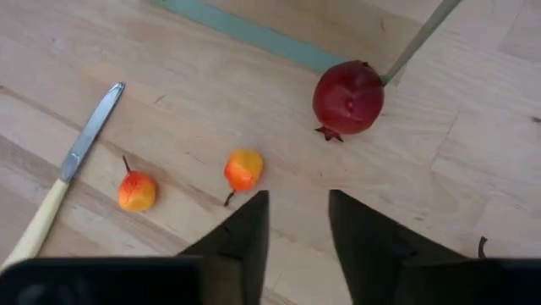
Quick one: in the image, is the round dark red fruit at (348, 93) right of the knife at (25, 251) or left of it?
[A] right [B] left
[A]

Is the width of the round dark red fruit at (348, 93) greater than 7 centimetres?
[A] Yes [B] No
[B]

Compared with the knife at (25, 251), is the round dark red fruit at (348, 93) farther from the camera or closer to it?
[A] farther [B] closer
[B]

